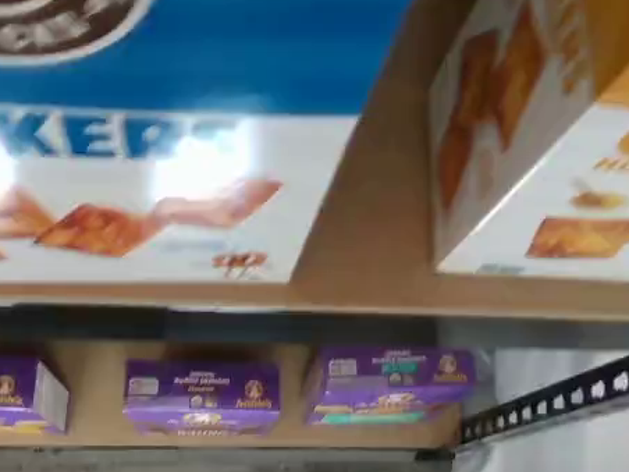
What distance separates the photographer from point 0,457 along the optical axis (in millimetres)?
948

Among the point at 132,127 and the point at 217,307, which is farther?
the point at 217,307

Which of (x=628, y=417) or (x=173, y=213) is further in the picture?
(x=628, y=417)

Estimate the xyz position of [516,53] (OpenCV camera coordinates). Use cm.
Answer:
(5.6, -5.0, 23.7)

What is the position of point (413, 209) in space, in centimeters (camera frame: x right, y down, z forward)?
(3.8, -1.0, 31.9)

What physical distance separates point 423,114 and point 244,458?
0.731m

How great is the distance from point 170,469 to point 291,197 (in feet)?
2.666

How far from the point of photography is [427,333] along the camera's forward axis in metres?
0.345

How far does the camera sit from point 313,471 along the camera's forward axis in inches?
38.83

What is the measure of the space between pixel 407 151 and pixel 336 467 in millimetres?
733

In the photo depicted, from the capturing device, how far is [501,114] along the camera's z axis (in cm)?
24.7

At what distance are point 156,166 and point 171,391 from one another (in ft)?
1.827

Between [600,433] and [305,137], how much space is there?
84.9 cm

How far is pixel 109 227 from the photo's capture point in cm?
23.6

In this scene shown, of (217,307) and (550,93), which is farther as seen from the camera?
(217,307)

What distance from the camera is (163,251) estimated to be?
0.258m

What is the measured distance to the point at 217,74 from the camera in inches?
6.34

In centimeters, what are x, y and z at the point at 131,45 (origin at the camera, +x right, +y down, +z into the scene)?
(-3.3, -3.4, 15.2)

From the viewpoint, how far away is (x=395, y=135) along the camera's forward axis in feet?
1.072

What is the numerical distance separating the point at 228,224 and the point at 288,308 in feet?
0.244

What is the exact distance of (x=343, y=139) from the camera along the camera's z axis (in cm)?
19.1

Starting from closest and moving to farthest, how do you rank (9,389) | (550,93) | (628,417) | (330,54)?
(330,54) → (550,93) → (9,389) → (628,417)

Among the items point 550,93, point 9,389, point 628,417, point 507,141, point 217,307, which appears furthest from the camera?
point 628,417
